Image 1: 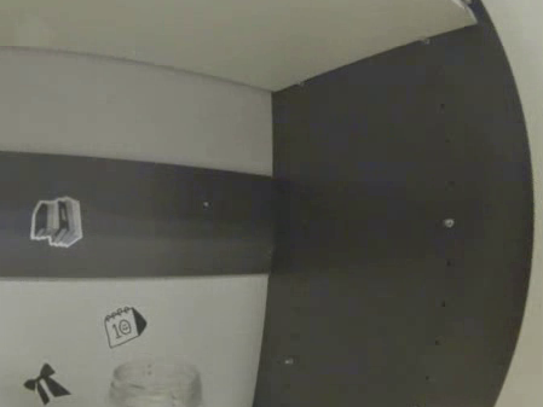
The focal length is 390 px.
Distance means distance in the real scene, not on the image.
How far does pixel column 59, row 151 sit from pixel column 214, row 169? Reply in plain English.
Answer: Just about 15.2 cm.
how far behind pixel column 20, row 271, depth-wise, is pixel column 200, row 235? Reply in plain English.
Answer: That's about 10.4 cm.
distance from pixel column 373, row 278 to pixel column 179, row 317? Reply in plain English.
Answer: Estimated: 18.5 cm.
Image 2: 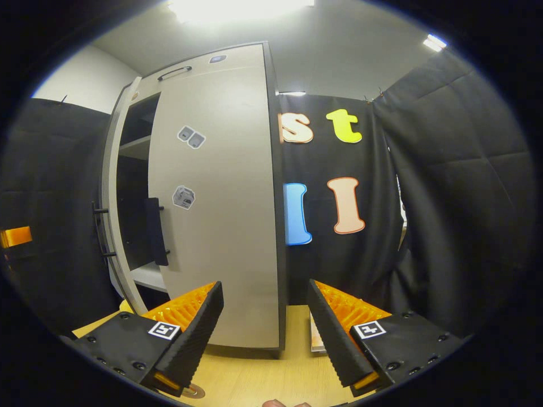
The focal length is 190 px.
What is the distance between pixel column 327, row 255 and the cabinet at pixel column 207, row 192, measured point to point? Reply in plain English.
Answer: They're about 70.8 cm apart.
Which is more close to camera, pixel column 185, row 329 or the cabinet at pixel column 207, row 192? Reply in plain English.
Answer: Pixel column 185, row 329 is nearer.
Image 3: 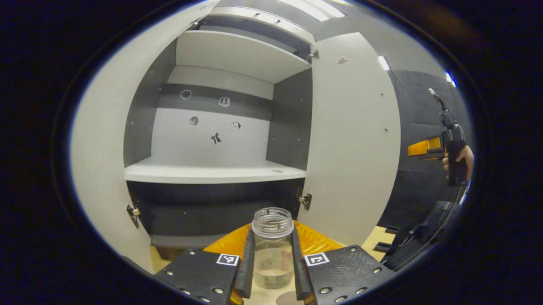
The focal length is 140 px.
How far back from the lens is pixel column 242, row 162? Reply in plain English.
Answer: Approximately 58.2 cm.
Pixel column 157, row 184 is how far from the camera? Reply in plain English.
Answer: 38.1 cm from the camera.
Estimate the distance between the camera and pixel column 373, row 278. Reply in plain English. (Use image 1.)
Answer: Roughly 31.5 cm.
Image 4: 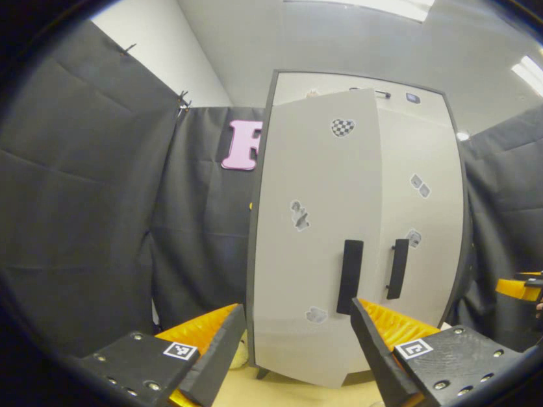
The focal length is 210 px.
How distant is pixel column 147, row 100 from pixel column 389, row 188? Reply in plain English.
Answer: Roughly 130.0 cm in a straight line.
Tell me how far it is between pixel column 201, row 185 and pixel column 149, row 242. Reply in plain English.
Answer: Just about 45.8 cm.
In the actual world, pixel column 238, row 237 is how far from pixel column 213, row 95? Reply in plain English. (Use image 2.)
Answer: ~32.8 cm
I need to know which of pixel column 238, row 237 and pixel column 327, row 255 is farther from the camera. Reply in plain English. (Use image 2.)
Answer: Pixel column 327, row 255 lies farther out.
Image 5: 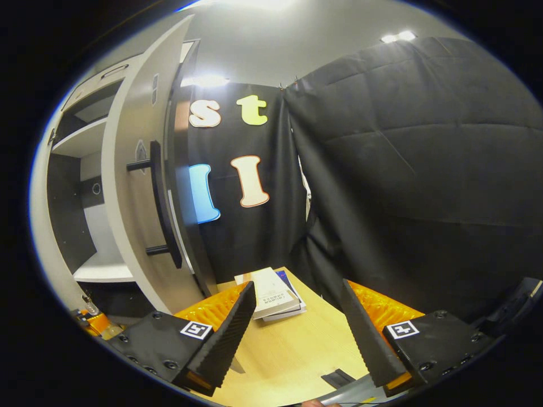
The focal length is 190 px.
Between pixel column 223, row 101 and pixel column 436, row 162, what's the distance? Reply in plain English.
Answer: About 110.4 cm apart.
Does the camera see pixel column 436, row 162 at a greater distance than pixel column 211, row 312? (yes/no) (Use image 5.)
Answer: yes
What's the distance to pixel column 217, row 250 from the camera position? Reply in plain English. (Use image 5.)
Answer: It's roughly 88.4 cm from the lens.
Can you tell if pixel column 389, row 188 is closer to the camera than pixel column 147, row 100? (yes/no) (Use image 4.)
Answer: yes
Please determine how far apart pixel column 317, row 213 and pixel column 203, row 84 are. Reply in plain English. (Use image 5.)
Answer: I'd say 113.8 cm.
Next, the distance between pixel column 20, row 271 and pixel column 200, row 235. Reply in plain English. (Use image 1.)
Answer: Straight line: 17.1 cm.
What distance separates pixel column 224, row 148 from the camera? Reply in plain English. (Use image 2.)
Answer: Approximately 29.7 cm.
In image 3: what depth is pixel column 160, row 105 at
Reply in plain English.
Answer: Maybe 36.3 cm.
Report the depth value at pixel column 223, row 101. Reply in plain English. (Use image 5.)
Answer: It's 88.7 cm away.
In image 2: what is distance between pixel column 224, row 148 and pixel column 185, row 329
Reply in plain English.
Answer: Looks like 30.1 cm.
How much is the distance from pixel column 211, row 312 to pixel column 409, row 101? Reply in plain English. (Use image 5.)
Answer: Estimated: 75.0 cm.
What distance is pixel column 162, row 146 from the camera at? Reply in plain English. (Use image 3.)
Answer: Close to 39.6 cm.
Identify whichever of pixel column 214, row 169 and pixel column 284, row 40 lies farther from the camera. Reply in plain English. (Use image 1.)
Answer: Pixel column 214, row 169 is further away.
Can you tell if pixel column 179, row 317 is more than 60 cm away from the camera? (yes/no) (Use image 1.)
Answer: no
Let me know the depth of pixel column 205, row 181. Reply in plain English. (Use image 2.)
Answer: Roughly 30.1 cm from the viewpoint.
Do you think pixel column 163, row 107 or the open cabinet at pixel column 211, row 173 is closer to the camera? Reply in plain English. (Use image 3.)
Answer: The open cabinet at pixel column 211, row 173 sits closer.
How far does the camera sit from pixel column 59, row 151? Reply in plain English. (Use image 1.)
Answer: 29.2 cm.
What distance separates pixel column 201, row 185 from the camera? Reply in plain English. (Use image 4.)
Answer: It's 106.4 cm away.
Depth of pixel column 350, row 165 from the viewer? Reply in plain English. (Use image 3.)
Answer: 29.3 cm, roughly.
